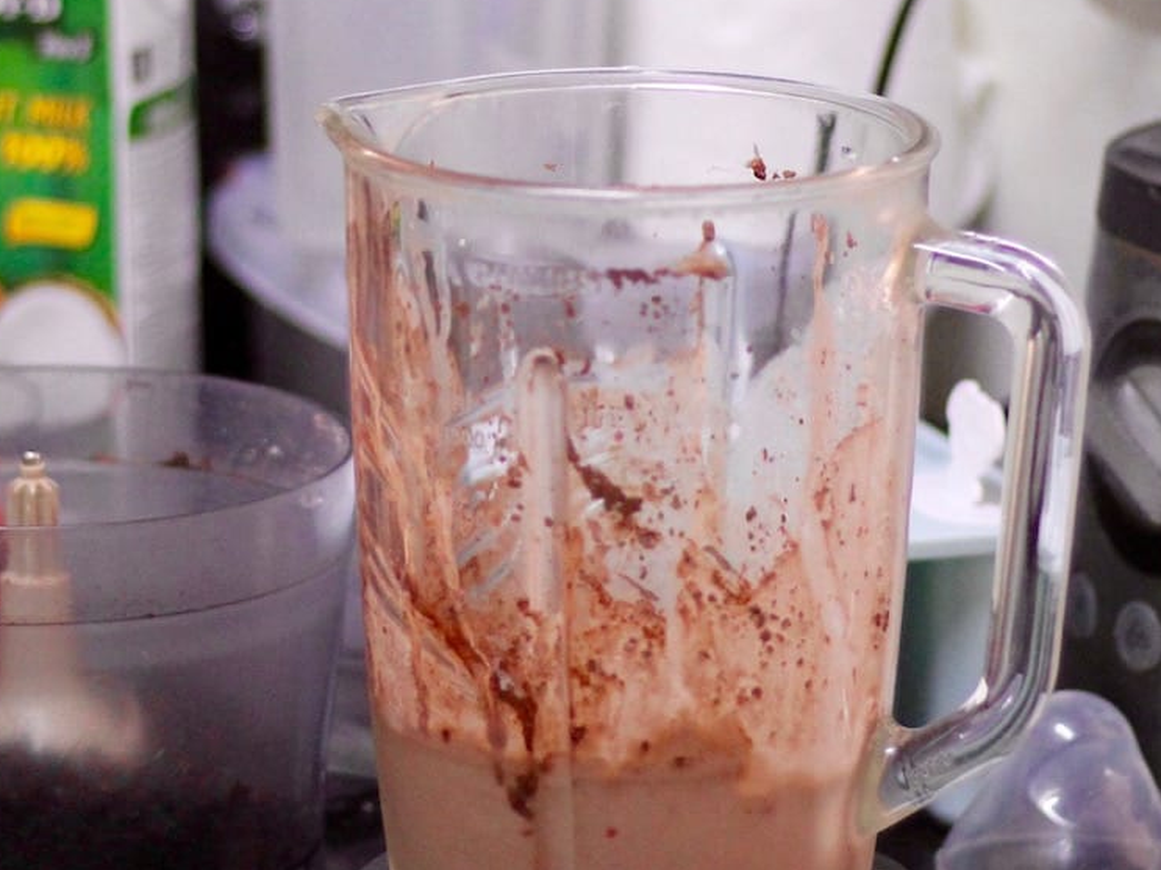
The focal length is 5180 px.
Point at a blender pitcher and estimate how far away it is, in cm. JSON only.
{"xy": [669, 503], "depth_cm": 129.3}
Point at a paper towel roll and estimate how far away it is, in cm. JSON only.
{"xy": [810, 11], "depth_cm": 170.4}
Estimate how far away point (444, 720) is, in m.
1.316
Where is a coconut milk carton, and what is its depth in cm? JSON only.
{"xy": [32, 124], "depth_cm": 172.6}
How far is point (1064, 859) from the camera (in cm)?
145.7
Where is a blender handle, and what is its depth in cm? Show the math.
Location: (1024, 509)
Edge pixels: (968, 773), (1035, 256)
Size in the image = sqrt((1035 - 968)^2 + (773 - 256)^2) = 521 px
Physical size ≈ 13.5 cm
Depth = focal length * physical size / size in the image = 5180 * 13.5 / 521 = 134.2 cm
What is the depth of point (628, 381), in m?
1.293
